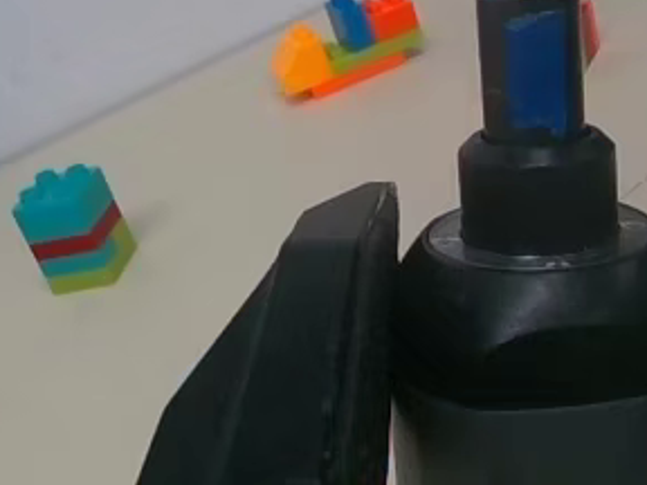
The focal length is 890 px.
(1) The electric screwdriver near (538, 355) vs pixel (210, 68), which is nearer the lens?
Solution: The electric screwdriver near (538, 355).
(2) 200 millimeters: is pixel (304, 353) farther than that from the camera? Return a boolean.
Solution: False
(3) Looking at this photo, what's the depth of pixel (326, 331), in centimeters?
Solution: 7.1 centimeters.
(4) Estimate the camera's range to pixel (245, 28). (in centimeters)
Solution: 68.5 centimeters.
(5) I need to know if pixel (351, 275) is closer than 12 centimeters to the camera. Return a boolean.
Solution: True
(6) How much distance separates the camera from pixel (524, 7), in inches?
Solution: 3.2 inches.
